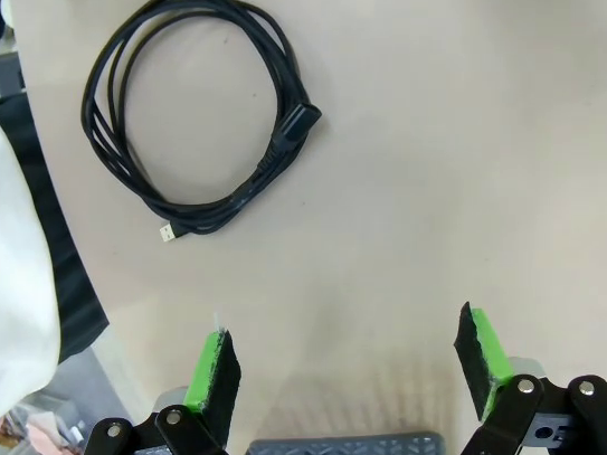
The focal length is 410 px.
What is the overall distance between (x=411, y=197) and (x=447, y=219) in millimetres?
30

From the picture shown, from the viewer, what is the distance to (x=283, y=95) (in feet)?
0.840

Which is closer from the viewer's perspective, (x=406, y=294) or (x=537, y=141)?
(x=537, y=141)

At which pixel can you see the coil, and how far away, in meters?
(197, 103), 0.277 meters

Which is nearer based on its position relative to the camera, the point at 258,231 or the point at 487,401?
the point at 487,401

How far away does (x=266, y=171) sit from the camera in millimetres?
266

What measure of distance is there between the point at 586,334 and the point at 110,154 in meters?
0.406

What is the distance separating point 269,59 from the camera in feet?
0.804

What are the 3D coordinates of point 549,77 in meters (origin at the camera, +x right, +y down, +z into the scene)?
(0.162, -0.099, 0.221)

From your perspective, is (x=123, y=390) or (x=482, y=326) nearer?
(x=482, y=326)

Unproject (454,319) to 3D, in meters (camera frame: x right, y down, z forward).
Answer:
(0.115, 0.069, 0.289)

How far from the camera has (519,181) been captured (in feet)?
0.812

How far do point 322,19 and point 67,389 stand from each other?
8.038 feet

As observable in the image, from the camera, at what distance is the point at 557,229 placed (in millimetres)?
251

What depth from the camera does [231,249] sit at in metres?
0.309

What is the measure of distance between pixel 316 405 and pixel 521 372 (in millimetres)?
279

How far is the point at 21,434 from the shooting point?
200.9cm

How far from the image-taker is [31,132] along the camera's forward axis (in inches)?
13.46
